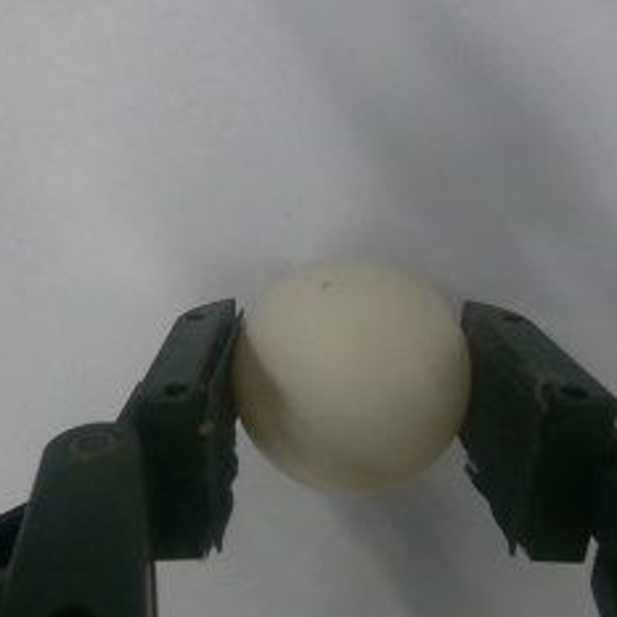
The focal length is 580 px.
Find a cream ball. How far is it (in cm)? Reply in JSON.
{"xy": [353, 372], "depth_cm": 7.4}
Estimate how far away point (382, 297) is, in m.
0.078
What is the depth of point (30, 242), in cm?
13.7
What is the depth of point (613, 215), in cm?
13.4
